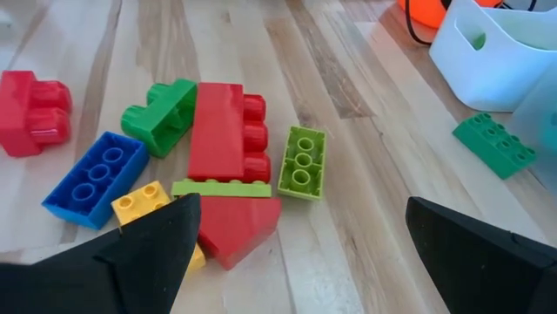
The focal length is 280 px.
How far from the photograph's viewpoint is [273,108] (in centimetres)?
28.0

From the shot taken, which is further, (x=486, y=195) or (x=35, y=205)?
(x=486, y=195)

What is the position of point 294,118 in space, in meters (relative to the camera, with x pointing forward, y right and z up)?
(0.276, 0.015, 0.039)

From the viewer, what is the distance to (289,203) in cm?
22.0

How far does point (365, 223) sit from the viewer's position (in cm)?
21.8

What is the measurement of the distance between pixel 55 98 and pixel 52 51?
0.104 m

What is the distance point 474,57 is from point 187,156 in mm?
309

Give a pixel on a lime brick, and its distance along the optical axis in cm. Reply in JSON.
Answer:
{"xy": [303, 161], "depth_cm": 22.6}

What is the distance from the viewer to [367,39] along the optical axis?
1.255 feet

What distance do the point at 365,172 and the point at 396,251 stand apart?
70mm

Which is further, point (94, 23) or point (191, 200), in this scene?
point (94, 23)

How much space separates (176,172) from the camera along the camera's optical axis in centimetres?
22.4

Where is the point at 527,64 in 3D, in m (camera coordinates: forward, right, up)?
(0.262, 0.232, 0.087)

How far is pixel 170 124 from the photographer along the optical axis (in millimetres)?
229

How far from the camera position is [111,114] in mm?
250

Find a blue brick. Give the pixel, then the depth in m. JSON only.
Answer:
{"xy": [94, 178], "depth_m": 0.192}

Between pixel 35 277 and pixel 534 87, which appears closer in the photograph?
pixel 35 277

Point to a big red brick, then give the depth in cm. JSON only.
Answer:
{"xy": [228, 131], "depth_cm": 21.6}

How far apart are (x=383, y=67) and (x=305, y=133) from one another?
0.178m

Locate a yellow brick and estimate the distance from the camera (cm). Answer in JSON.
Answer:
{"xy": [142, 202], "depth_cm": 18.4}

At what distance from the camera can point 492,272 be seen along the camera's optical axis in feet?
0.228
